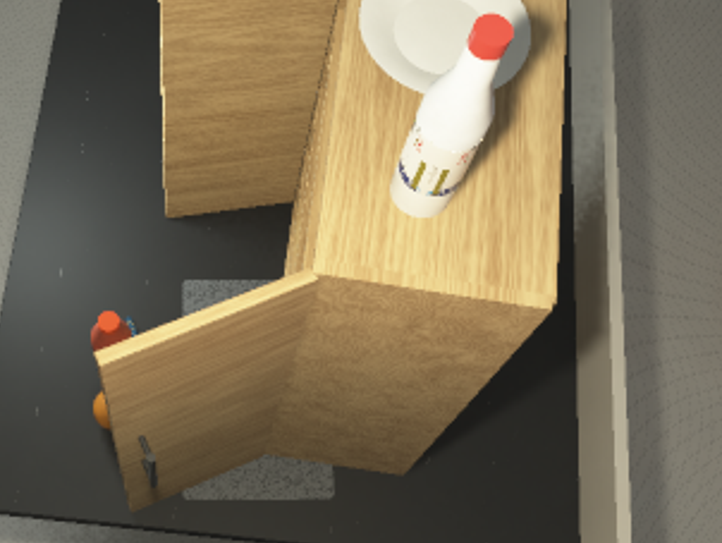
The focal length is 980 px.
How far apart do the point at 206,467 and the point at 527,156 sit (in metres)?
0.65

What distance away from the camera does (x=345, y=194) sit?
37.68 inches

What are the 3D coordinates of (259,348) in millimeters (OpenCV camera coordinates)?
(-105, 78, 1008)

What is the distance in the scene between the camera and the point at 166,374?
3.093ft

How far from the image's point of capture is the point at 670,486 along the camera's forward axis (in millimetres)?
2507

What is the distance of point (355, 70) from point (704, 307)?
6.481ft

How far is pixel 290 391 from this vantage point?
121.1cm

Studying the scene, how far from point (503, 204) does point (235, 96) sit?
527 millimetres

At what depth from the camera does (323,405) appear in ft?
4.09

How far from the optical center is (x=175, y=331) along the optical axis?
867mm

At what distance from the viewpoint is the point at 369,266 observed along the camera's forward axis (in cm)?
92.8

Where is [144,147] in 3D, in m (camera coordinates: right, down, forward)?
(-0.371, -0.214, 1.679)

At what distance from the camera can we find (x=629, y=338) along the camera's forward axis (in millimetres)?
2669

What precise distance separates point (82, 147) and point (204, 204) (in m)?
0.24

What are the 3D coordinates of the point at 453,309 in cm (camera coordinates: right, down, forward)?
(8.7, 3.7, 95.9)

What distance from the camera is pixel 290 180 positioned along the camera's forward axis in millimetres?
1613
